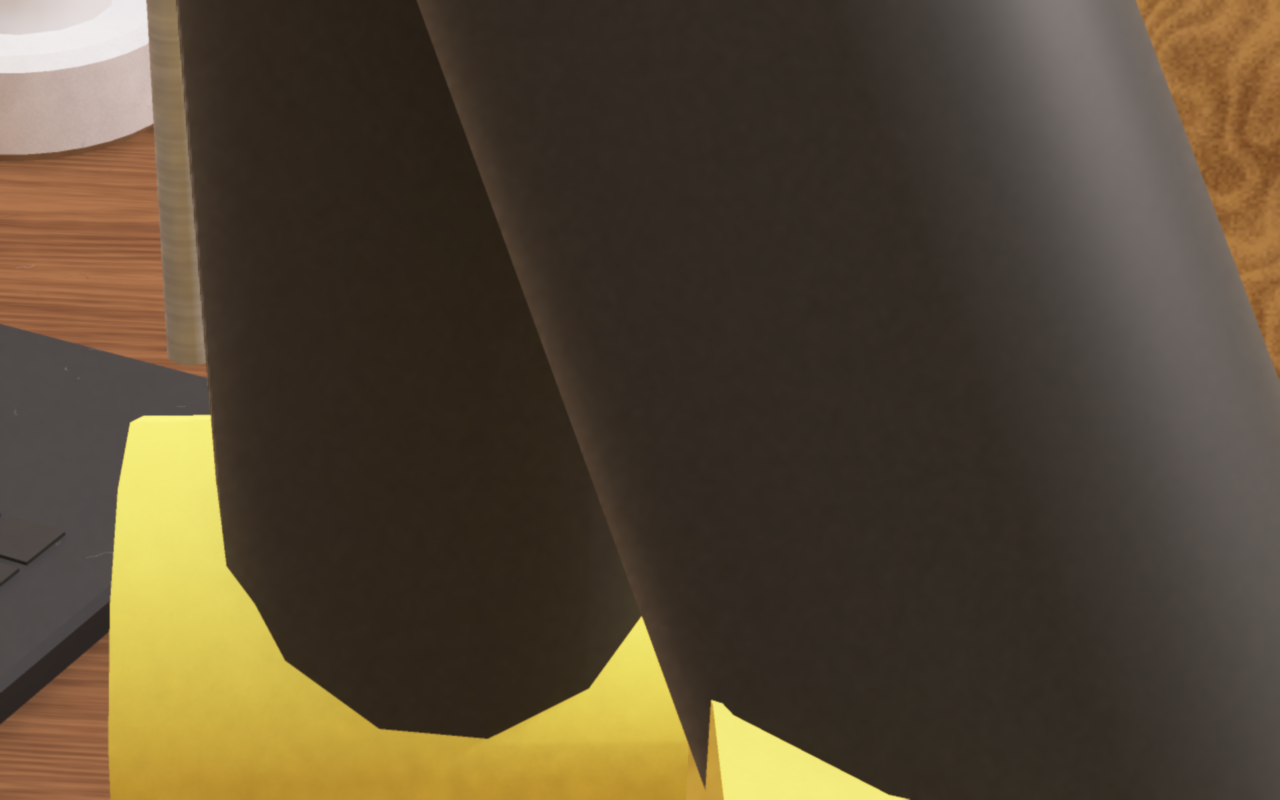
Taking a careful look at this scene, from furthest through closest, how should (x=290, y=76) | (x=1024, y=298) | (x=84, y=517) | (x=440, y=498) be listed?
(x=84, y=517) → (x=440, y=498) → (x=290, y=76) → (x=1024, y=298)

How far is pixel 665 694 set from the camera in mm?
533

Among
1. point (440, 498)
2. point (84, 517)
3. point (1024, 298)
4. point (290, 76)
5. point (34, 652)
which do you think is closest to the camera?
point (1024, 298)

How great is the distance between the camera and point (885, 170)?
1.135ft

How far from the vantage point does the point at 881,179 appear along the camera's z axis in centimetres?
34.6

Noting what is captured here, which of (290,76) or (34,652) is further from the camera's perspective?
(34,652)

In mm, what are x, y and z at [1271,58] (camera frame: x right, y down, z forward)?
(109, -59, 579)

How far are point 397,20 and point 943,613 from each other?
0.436ft

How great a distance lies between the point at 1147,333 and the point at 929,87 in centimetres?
3.5

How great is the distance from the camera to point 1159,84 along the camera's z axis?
1.213ft

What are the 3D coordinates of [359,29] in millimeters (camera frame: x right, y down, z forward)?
(-37, -49, 438)

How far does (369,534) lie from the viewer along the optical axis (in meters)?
0.501

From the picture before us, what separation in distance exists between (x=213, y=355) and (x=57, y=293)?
0.459 m

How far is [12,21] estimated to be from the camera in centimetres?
102.5

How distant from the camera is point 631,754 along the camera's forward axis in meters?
0.532

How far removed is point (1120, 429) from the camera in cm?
34.7

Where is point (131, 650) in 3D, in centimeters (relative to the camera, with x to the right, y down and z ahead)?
(-8.1, 4.0, 53.0)

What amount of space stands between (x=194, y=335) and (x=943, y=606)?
39.8 centimetres

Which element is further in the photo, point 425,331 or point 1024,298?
point 425,331

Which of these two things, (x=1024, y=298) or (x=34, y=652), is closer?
(x=1024, y=298)

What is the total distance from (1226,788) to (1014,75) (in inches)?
3.04

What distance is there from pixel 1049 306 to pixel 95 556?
19.38 inches

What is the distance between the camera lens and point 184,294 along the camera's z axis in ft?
2.346
